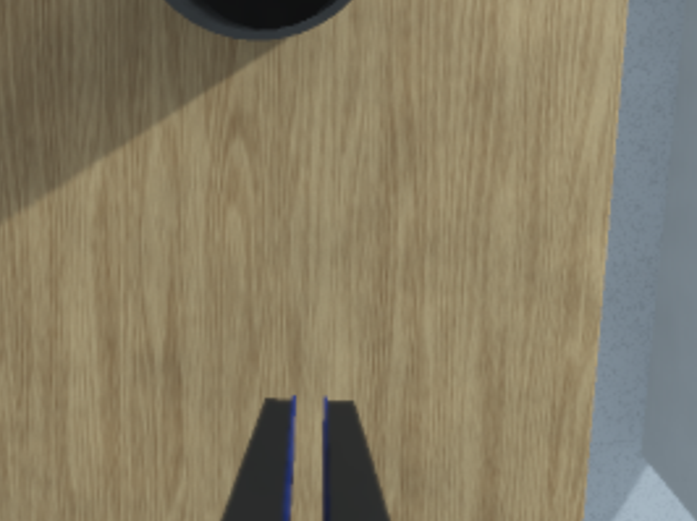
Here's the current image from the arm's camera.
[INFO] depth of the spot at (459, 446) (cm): 41.3
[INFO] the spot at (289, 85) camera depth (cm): 35.6
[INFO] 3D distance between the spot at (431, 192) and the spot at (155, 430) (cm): 17.4
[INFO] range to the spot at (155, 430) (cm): 39.9
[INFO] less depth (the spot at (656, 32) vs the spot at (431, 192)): spot at (431, 192)
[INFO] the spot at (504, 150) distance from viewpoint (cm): 37.2
